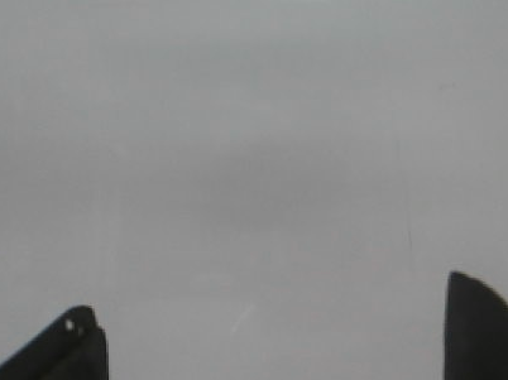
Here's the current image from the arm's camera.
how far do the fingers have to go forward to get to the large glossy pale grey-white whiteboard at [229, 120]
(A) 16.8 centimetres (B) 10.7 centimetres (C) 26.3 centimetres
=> C
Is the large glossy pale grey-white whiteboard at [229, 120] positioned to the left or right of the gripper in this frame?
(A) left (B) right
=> A
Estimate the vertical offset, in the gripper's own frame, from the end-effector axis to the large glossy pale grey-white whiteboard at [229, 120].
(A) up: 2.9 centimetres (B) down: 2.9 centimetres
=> B
